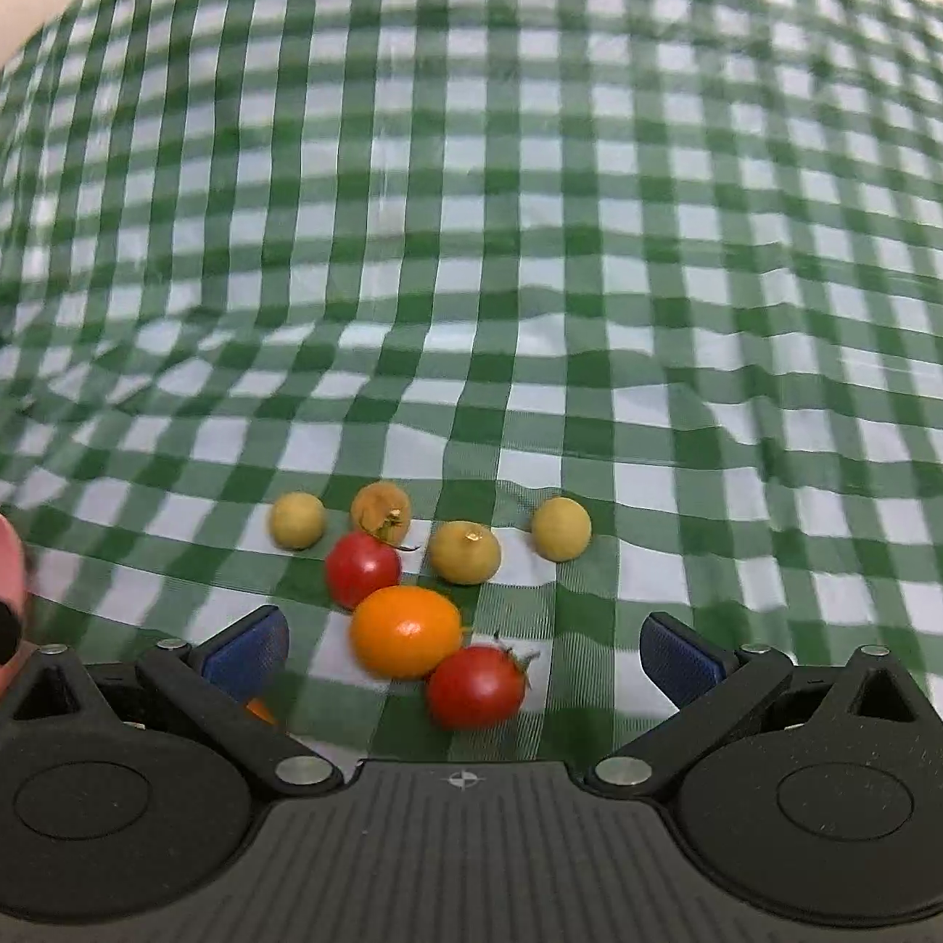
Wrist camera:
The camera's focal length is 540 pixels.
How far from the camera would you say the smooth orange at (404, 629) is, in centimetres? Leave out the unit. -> 18.5
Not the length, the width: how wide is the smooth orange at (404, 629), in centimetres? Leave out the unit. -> 4.1
